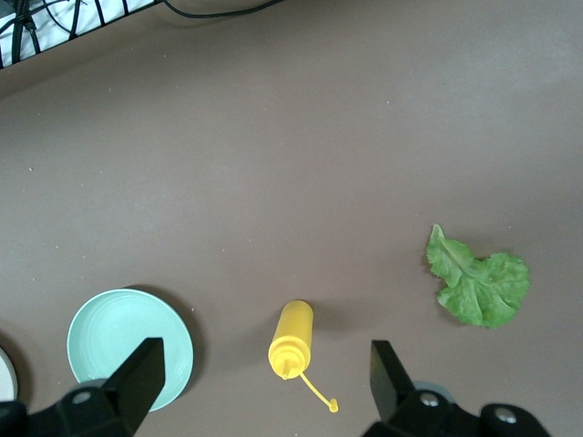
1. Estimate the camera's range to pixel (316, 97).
0.495m
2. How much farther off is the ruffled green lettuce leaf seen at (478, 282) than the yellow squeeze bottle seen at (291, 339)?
0.099m
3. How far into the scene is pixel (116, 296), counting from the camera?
0.533m
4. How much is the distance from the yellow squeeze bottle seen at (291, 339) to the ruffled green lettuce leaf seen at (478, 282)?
0.284m
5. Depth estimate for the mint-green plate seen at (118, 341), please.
0.550m
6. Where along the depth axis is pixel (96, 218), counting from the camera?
0.540m
